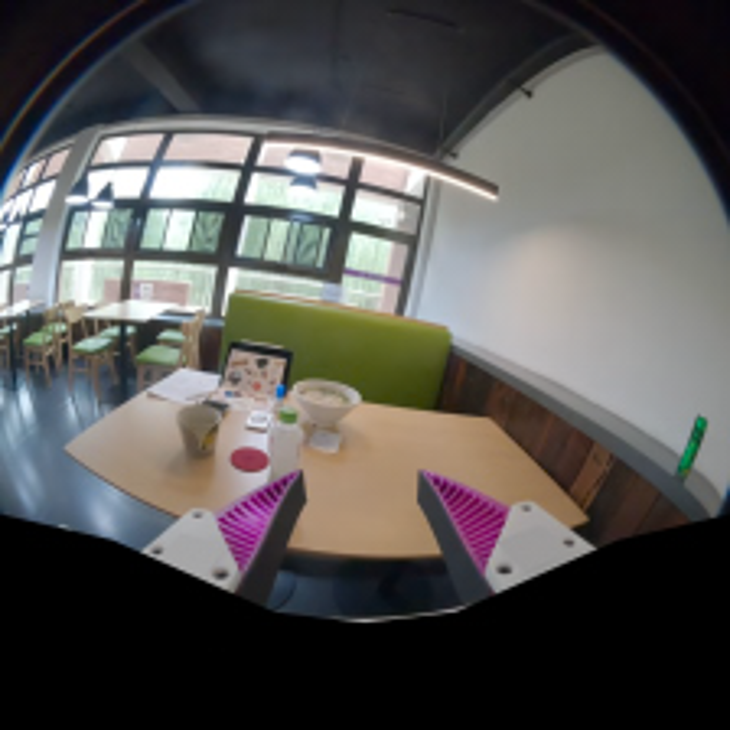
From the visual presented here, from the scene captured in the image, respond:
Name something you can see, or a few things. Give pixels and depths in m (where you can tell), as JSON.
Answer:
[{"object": "green bottle", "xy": [692, 444]}, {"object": "green bench sofa", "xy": [360, 347], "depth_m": 1.575}, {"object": "white cup", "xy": [200, 425]}, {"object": "wooden table", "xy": [376, 474], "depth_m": 0.632}]

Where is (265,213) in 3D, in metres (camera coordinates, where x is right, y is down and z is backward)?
(-1.191, -1.798, -2.920)

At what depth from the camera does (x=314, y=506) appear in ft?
1.579

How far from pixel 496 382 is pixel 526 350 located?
0.359 m

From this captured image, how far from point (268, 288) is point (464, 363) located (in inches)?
101.74

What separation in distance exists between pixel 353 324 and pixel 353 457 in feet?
3.190

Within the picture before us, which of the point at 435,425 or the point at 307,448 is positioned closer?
the point at 307,448

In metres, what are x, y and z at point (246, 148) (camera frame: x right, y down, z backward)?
(-1.494, -2.700, -2.537)

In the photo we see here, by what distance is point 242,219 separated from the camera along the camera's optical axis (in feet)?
9.433

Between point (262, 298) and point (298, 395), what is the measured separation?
0.926m

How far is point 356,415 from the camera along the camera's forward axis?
943 millimetres

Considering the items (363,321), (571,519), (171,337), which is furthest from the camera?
(171,337)

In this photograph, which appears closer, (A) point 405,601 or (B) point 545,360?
(A) point 405,601

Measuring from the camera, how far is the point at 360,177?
299.2cm

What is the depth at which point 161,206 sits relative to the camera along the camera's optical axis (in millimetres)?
2445

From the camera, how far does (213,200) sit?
2.667 m

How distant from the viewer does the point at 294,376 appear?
1571mm

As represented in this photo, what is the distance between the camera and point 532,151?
115.3cm
